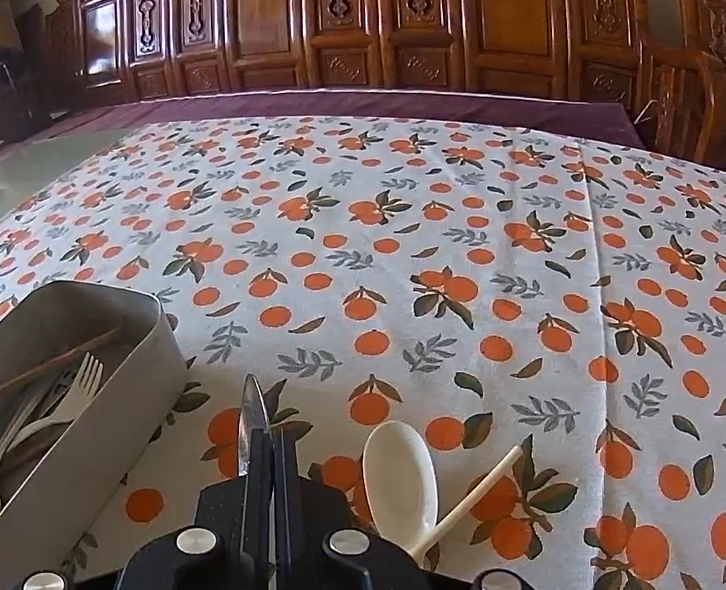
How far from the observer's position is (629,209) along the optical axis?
16.56 inches

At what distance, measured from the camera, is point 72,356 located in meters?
0.27

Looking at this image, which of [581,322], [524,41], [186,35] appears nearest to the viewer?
[581,322]

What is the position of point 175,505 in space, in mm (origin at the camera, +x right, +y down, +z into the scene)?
(-90, 104, 210)

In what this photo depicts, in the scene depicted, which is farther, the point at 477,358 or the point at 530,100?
the point at 530,100

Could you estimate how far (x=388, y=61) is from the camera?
1.20 metres

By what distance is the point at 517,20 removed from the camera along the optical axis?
41.01 inches

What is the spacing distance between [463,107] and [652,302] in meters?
0.82

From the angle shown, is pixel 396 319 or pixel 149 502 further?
pixel 396 319

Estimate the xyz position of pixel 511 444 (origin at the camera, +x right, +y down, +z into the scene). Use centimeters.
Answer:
(7.9, 7.4, 23.3)

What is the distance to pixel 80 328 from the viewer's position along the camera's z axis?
0.30 meters

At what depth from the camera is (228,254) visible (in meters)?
0.39

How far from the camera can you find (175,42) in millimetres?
1374

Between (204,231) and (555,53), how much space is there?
104.6cm

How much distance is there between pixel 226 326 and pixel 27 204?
47.0 centimetres

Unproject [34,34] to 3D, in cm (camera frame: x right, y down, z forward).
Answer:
(-134.8, -118.7, 152.3)

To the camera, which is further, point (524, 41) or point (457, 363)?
point (524, 41)

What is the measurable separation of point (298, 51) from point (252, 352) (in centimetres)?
122.4

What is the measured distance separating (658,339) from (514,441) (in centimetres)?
14.1

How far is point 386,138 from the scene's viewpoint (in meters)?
0.58

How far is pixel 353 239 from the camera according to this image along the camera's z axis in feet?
1.29

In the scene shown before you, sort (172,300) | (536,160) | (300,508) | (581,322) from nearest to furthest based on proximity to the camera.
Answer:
(300,508)
(581,322)
(172,300)
(536,160)

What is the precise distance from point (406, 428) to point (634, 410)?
14.0cm
